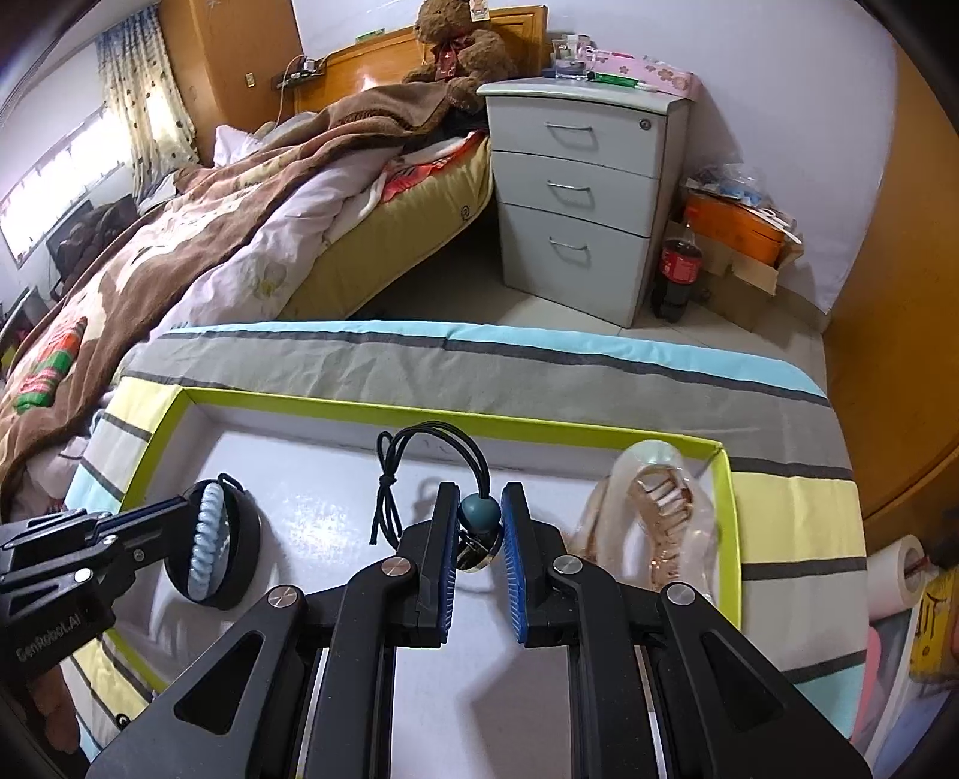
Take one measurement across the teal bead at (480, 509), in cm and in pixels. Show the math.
Actual span ≈ 1.2 cm
Opposite edges: (480, 495), (480, 533)
Span in pixels = 533 − 495 = 38 px
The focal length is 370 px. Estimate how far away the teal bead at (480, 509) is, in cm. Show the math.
Distance = focal length × actual span / span in pixels = 370 × 1.2 / 38 = 11.7 cm
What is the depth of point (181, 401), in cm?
16.7
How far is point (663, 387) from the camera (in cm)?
17.2
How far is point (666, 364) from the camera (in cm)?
18.1
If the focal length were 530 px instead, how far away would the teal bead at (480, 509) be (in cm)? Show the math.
Distance = focal length × actual span / span in pixels = 530 × 1.2 / 38 = 16.7 cm
